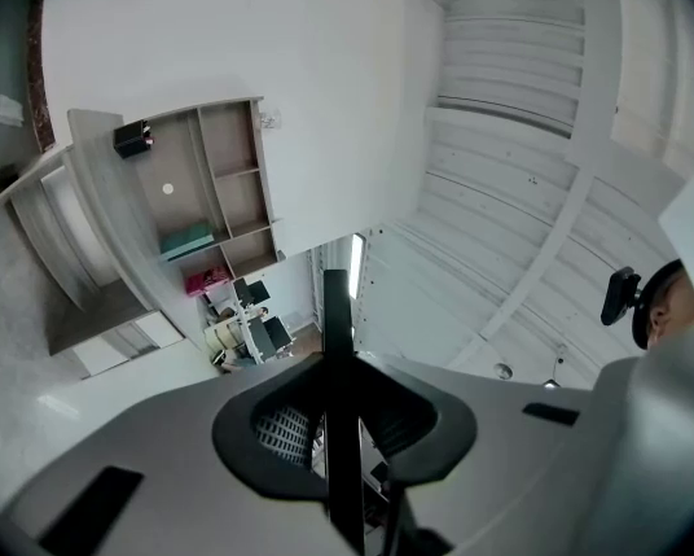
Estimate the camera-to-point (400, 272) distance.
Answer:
Around 2.62m.
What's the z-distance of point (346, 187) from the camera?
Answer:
Around 1.23m.
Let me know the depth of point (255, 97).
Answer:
Around 0.54m.
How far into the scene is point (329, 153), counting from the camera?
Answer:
Around 1.01m.
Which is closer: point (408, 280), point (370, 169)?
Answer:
Point (370, 169).
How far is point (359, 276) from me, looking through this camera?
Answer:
Around 2.74m.
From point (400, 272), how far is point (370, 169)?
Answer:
Around 1.63m.
